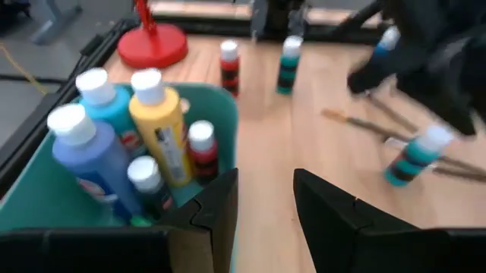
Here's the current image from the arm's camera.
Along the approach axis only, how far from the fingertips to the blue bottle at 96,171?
9.0 cm
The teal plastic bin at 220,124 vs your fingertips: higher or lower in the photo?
higher
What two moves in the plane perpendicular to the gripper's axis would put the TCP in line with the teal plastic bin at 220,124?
left: 4.2 cm / down: 3.6 cm
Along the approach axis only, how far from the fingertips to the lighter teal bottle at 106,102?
13.2 cm
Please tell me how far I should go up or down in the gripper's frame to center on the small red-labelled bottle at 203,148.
down: 4.8 cm
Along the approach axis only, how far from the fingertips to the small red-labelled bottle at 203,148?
15.7 cm
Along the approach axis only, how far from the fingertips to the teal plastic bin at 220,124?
20.9 cm
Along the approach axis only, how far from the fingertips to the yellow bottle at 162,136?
14.0 cm
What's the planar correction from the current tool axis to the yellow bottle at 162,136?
left: 9.5 cm / down: 2.8 cm
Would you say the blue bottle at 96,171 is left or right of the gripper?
left
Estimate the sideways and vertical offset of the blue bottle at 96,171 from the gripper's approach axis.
left: 13.8 cm / down: 4.2 cm
